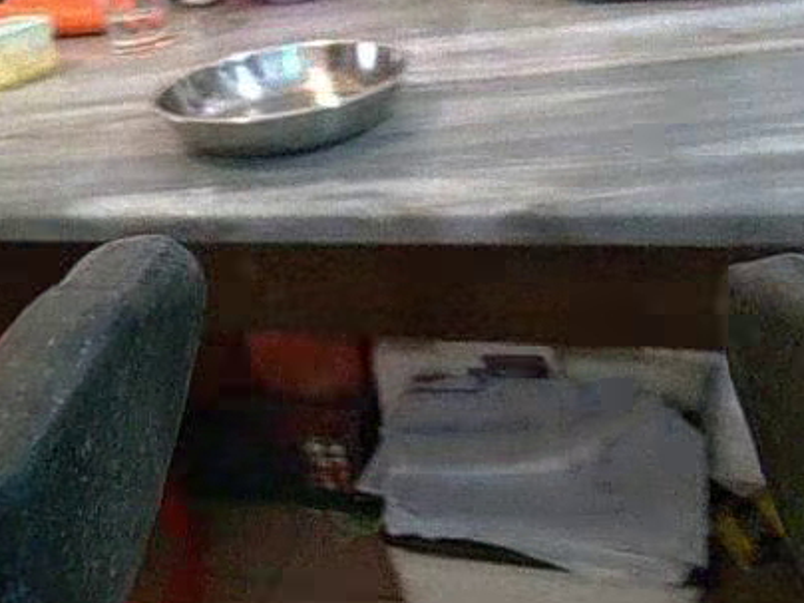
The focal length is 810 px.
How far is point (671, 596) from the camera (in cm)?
75.6
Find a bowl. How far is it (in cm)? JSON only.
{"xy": [277, 94], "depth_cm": 51.4}
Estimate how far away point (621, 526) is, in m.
0.758
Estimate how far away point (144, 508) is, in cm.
8.3
